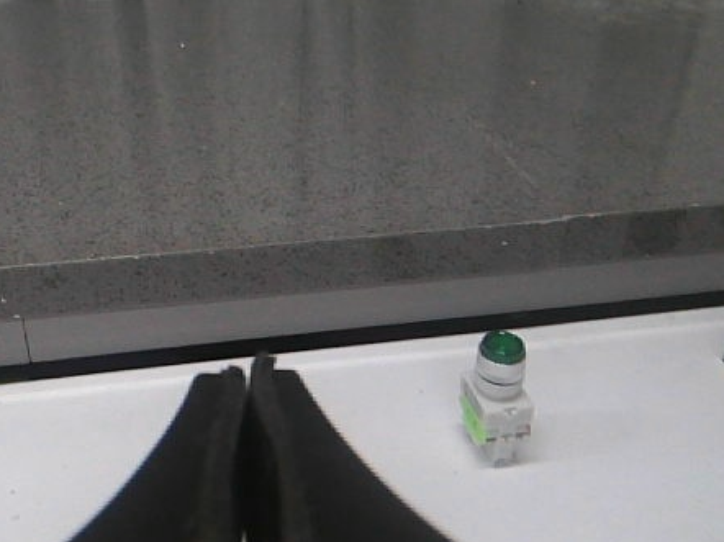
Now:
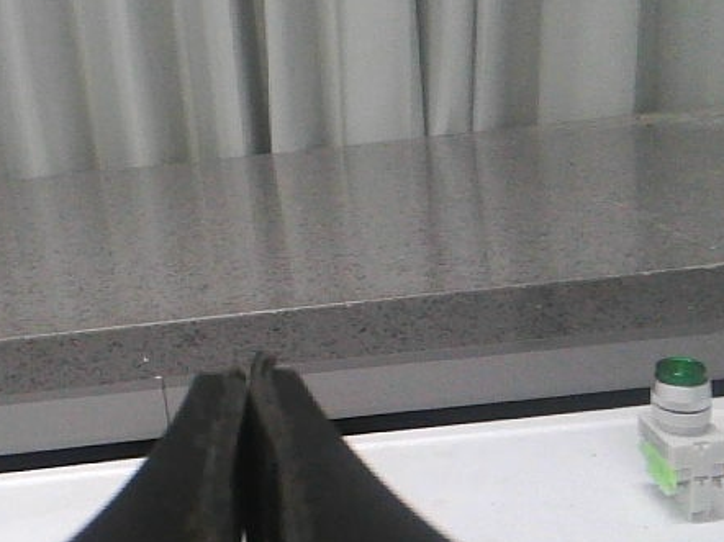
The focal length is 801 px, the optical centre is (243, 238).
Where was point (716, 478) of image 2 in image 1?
[519, 435]
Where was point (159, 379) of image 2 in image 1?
[18, 318]
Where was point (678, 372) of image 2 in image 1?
[501, 351]
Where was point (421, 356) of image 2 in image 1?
[277, 295]
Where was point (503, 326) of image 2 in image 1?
[355, 271]
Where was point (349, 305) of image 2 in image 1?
[211, 252]
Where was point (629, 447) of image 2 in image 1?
[451, 388]
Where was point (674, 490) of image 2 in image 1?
[482, 442]
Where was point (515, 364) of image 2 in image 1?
[362, 301]
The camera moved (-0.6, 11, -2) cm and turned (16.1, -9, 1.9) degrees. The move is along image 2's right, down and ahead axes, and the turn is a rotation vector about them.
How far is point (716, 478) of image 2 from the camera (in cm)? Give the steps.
Match in image 1: (519, 435)
Lens distortion: small
Corrected for the turn = (519, 435) rotated by (-16.1, 9, -1.9) degrees = (728, 713)
Parallax in y = 713 - 478 = 235 px
Pixels from centre = 713 - 238 = 475 px
Depth = (focal length · move down - pixels from centre · move ahead) / parallax = (801 · 11 - 475 · (-2)) / 235 = (8811 - (-950)) / 235 = 9761 / 235 = 41.5 cm
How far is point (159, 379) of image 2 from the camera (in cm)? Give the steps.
Match in image 1: (18, 318)
Lens distortion: small
Corrected for the turn = (18, 318) rotated by (-16.1, 9, -1.9) degrees = (145, 558)
Parallax in y = 558 - 379 = 179 px
Pixels from centre = 558 - 238 = 320 px
Depth = (focal length · move down - pixels from centre · move ahead) / parallax = (801 · 11 - 320 · (-2)) / 179 = (8811 - (-640)) / 179 = 9451 / 179 = 52.8 cm
